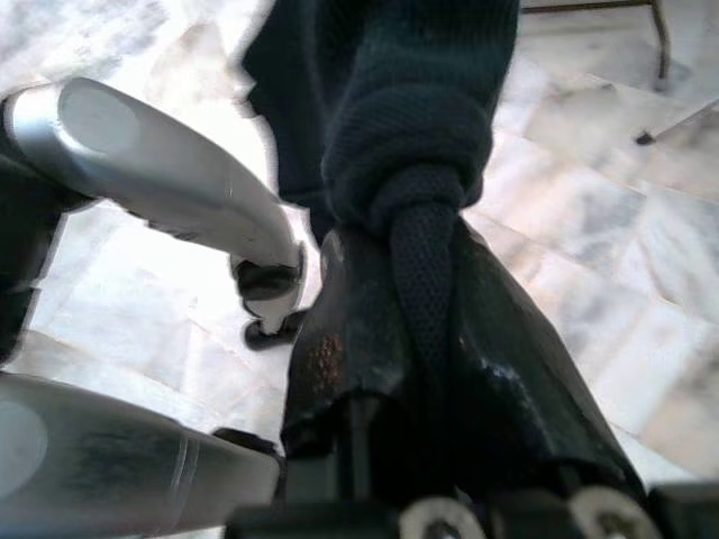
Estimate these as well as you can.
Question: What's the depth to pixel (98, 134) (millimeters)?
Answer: around 298 millimeters

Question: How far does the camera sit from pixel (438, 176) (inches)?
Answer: around 2.7 inches

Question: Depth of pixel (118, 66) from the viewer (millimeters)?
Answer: around 1250 millimeters

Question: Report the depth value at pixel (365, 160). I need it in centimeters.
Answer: around 7.0 centimeters

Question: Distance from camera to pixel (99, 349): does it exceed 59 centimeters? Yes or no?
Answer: yes

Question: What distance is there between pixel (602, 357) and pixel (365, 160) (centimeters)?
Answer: around 96.6 centimeters

